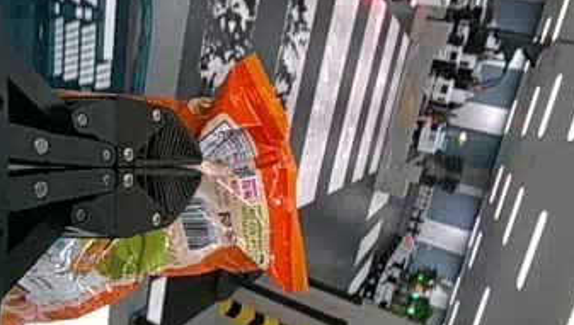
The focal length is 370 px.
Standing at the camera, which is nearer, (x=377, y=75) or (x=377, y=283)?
(x=377, y=75)

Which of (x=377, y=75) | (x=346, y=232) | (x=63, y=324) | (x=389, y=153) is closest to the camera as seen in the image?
(x=63, y=324)

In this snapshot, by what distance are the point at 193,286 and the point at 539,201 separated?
5.939m

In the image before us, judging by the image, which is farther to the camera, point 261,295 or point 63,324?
point 261,295

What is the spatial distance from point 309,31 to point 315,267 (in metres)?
3.009

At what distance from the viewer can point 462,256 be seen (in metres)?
13.388

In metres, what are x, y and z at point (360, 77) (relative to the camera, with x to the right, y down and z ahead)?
(0.822, -0.949, 4.074)

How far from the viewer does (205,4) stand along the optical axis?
173.2 centimetres

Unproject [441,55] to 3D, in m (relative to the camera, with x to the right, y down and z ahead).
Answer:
(3.528, -2.444, 8.139)

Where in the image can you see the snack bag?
(275, 186)

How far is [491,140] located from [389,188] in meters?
8.818

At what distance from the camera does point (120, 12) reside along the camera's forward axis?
0.395 m

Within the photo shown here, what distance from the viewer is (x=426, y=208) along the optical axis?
13.913 metres

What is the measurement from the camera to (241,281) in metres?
2.557

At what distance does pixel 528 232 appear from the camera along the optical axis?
5.895 meters

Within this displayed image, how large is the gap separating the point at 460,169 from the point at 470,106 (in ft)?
7.924

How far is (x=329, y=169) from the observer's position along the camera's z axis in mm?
3982

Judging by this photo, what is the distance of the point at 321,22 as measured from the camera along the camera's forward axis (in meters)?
2.843
